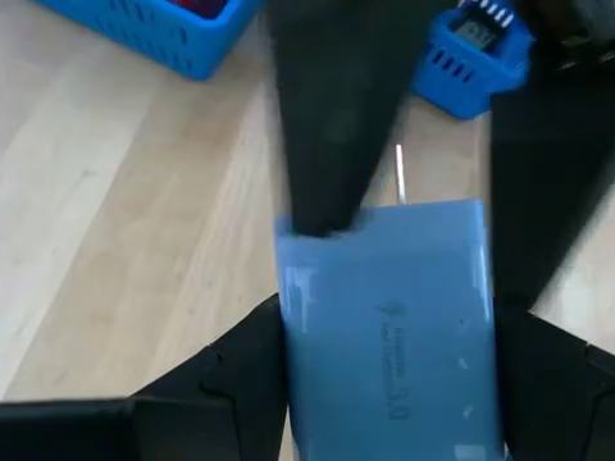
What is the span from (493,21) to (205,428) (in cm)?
31.4

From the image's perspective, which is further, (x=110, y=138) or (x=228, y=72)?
(x=228, y=72)

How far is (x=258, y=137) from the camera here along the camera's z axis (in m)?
0.232

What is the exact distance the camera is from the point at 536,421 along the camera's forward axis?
0.072 meters

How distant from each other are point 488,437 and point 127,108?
0.219 metres

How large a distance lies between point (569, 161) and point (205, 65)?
186 millimetres

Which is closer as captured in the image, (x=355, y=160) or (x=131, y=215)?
(x=355, y=160)

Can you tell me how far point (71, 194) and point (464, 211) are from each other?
0.186 m

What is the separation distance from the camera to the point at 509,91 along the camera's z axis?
0.126 metres

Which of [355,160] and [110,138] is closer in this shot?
[355,160]

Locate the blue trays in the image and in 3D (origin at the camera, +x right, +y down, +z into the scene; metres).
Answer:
(474, 58), at (0.089, -0.091, 0.212)

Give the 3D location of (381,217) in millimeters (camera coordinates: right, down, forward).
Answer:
(16, -3, 86)

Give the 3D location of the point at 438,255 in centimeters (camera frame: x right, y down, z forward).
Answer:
(2.8, 0.5, 8.5)

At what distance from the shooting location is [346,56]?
0.199ft

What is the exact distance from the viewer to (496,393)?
8.2cm

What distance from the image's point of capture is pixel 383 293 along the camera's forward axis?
8.5cm

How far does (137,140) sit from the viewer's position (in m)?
0.218

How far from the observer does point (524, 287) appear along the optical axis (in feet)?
0.322
